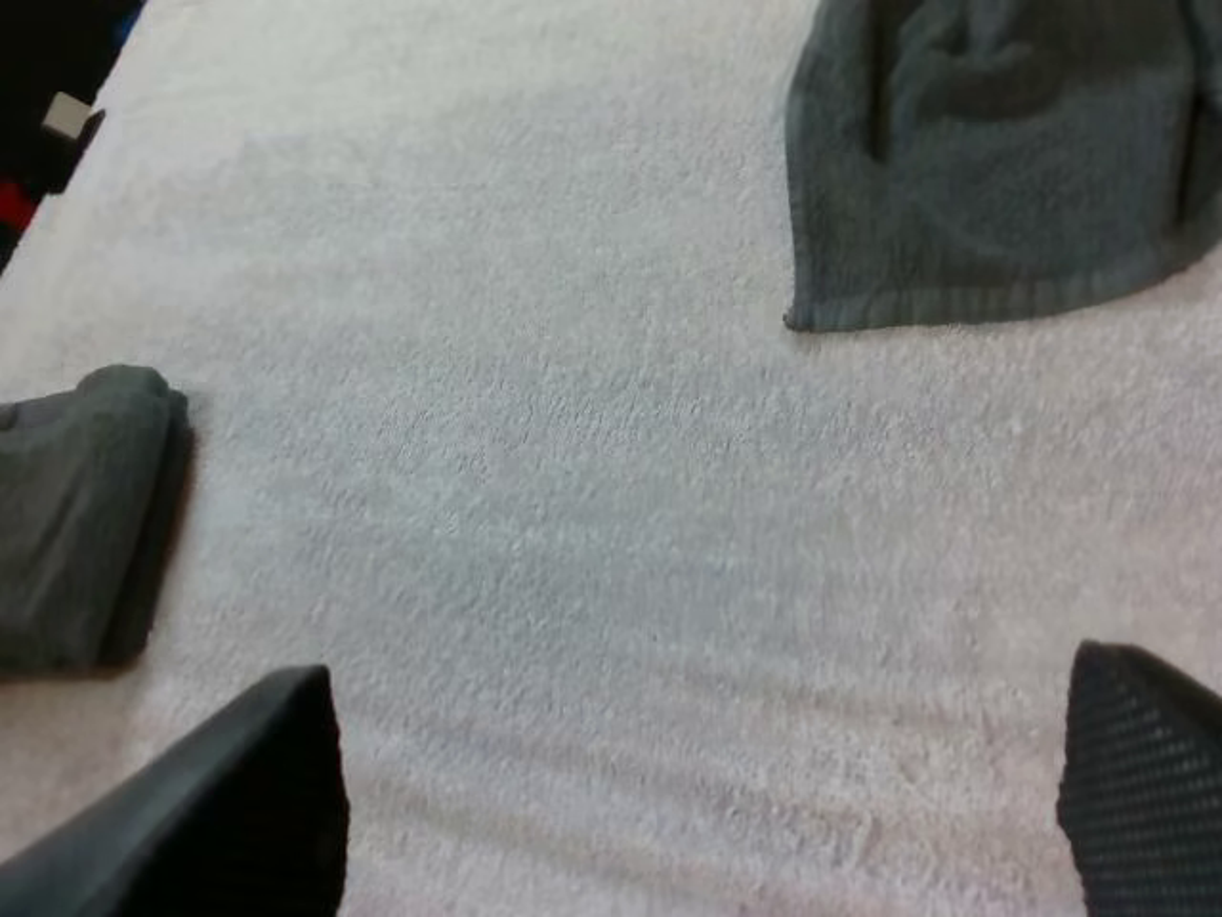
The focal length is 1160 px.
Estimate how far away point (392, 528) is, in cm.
53.5
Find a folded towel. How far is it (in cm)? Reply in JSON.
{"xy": [77, 518], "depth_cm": 54.1}
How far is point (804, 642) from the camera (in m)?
0.423
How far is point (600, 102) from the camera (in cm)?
60.3
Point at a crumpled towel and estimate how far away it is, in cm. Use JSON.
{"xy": [1003, 155], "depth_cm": 47.2}
